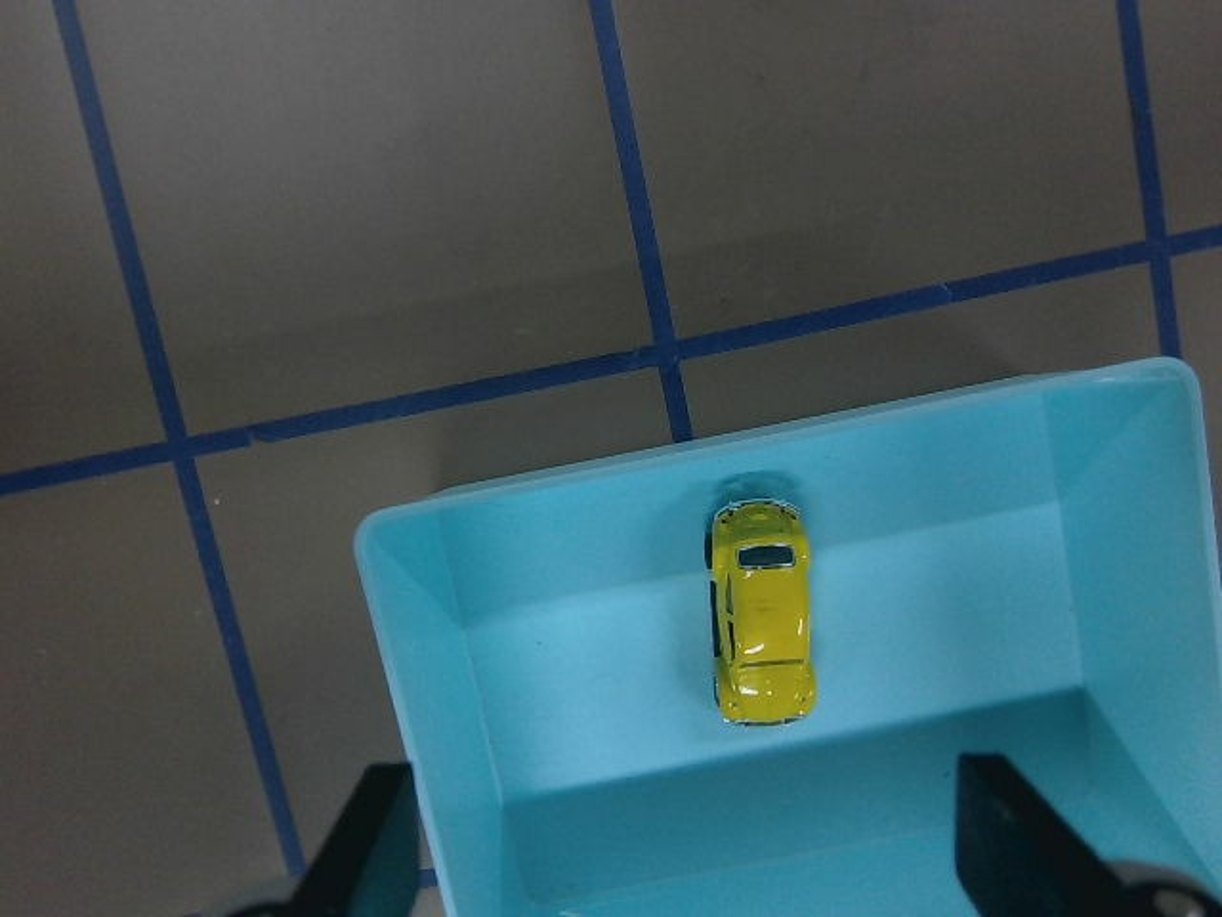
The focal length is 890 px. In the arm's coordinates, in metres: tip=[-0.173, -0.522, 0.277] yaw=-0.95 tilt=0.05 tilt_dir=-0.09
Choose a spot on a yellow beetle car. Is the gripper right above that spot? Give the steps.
Yellow beetle car: at (757, 549)
Spot straight below the gripper: (624, 533)
Error right in the picture ~ 0.059 m
Error up in the picture ~ -0.004 m
Picture right, in the arm's axes = (cos(yaw), sin(yaw)) = (cos(-0.95), sin(-0.95)) = (0.582, -0.813)
Picture up, in the arm's axes = (-sin(yaw), cos(yaw)) = (0.813, 0.582)
Move = error right * picture right + error up * picture up = 0.059 * (0.582, -0.813) + (-0.004) * (0.813, 0.582) = (0.031, -0.050) m
Goal = tip + move = (-0.173, -0.522) + (0.031, -0.050) = (-0.142, -0.572) m
Distance to move = sqrt(0.031**2 + (-0.050)**2) = 0.059 m
Lined up (within 0.02 m)? 0.059 >= 0.02, so no
